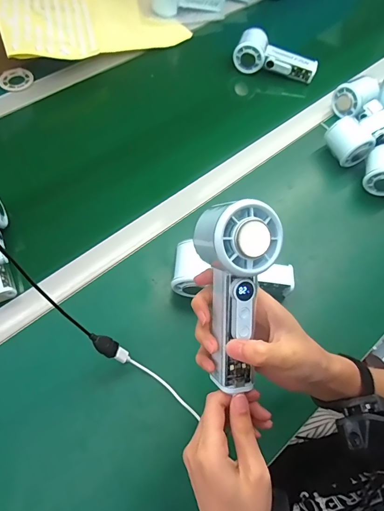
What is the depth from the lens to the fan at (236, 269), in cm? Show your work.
Edges: (227, 203), (250, 391)
Physical span across the view ≈ 15.3 cm
Span in the image = √((250 - 227)² + (391 - 203)²) = 189 px
Focal length ≈ 340 px
Distance from the camera = focal length × physical span / span in the image = 340 × 15.3 / 189 = 27.5 cm
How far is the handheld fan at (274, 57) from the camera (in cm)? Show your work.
Edges: (238, 43), (309, 84)
Physical span across the view ≈ 15.4 cm
Span in the image = √((309 - 238)² + (84 - 43)²) = 82 px
Distance from the camera = focal length × physical span / span in the image = 340 × 15.4 / 82 = 63.9 cm
